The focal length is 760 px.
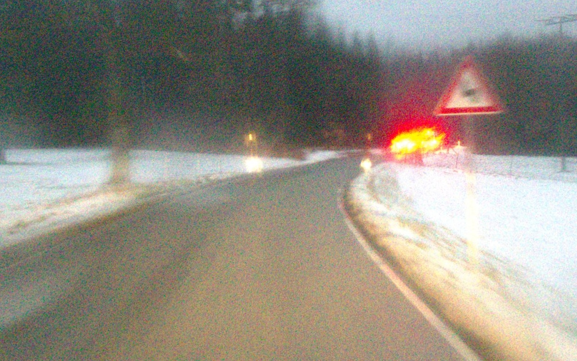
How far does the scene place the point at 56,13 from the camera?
27764 millimetres

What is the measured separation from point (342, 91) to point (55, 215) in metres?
11.2

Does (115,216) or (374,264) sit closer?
(374,264)

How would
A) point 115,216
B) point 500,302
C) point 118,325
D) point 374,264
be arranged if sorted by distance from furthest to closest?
point 115,216, point 374,264, point 500,302, point 118,325

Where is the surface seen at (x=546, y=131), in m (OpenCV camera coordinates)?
(3.29, -0.60, 9.71)

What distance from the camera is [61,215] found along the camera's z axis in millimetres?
19273

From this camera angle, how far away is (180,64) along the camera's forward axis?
30.8 meters

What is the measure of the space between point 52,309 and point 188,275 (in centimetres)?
205

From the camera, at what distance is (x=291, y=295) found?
8040 mm

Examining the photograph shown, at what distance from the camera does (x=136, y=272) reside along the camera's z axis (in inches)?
383

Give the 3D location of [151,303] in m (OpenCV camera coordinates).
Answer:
(-1.36, 1.16, 7.57)

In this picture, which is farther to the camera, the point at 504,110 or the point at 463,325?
the point at 504,110

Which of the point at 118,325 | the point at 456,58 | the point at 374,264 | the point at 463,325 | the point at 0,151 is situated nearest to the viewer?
the point at 118,325

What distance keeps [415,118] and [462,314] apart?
3267 millimetres

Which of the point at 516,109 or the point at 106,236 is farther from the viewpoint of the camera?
the point at 106,236

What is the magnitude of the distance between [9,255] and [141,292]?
4.63 metres

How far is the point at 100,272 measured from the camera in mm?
9729

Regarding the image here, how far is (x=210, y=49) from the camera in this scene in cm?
3186

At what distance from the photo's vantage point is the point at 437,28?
9.98 meters

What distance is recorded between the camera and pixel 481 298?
26.5 feet

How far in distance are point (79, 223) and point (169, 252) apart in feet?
19.3

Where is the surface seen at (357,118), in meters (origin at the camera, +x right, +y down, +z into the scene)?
(0.94, -0.79, 10.20)

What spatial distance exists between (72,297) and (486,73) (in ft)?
18.9
